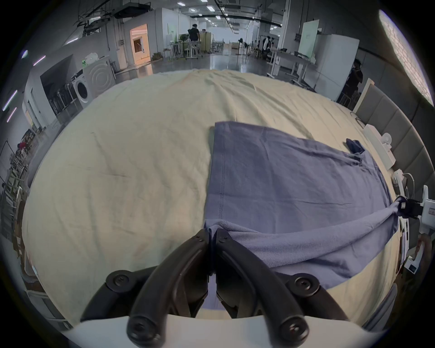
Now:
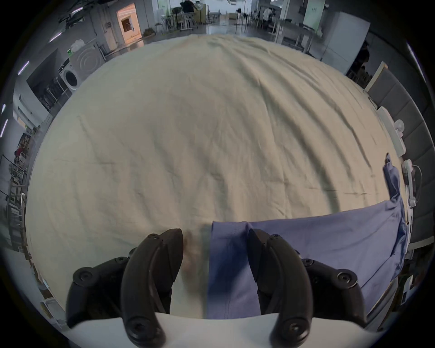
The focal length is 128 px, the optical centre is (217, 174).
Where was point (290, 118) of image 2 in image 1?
[256, 148]
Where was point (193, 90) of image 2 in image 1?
[186, 127]
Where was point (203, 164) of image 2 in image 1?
[187, 181]
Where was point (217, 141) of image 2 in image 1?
[198, 167]
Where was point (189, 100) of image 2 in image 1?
[182, 135]
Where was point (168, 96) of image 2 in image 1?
[167, 130]
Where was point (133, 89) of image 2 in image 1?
[140, 118]
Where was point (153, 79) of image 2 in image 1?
[157, 113]
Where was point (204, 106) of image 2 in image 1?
[192, 140]
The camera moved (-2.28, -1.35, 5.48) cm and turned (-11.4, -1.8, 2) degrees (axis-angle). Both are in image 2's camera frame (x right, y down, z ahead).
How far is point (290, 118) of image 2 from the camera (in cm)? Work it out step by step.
Match in image 1: (256, 148)
Lens distortion: too large to triangulate
Depth by eye ≈ 13.8 cm
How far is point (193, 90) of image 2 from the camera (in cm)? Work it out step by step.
Match in image 1: (186, 127)
Lens distortion: too large to triangulate
Depth by eye ≈ 15.3 cm
